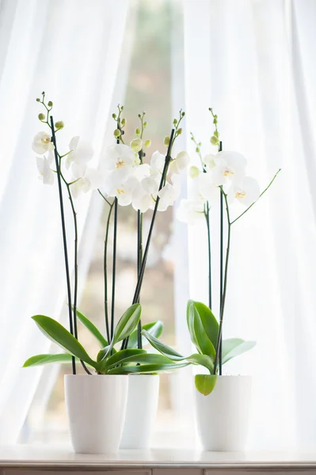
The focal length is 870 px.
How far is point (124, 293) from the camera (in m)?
2.020
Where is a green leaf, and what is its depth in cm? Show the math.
Pixel: (146, 368)
Endpoints: (108, 371), (187, 365)
Span in pixels = √((187 - 108)² + (371 - 365)²) = 79 px
Real span ≈ 15.5 cm
Distance from the camera = focal length · real span / span in pixels = 870 · 15.5 / 79 = 170.7 cm
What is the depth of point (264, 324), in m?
1.922
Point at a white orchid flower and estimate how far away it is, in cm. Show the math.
Pixel: (78, 157)
Endpoints: (76, 177), (79, 137)
Span in pixels = √((79 - 76)² + (177 - 137)²) = 40 px
Real span ≈ 7.9 cm
Distance from the camera = focal length · real span / span in pixels = 870 · 7.9 / 40 = 171.8 cm
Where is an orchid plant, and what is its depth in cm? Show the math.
Pixel: (192, 210)
Endpoints: (202, 393), (211, 110)
Span in pixels = √((211 - 202)² + (393 - 110)²) = 283 px
Real span ≈ 56.7 cm
Distance from the camera = focal length · real span / span in pixels = 870 · 56.7 / 283 = 174.3 cm
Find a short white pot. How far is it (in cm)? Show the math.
Pixel: (96, 412)
Endpoints: (96, 375), (96, 453)
Span in pixels = 453 - 375 = 78 px
Real span ≈ 14.8 cm
Distance from the camera = focal length · real span / span in pixels = 870 · 14.8 / 78 = 165.1 cm
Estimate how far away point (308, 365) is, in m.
1.906
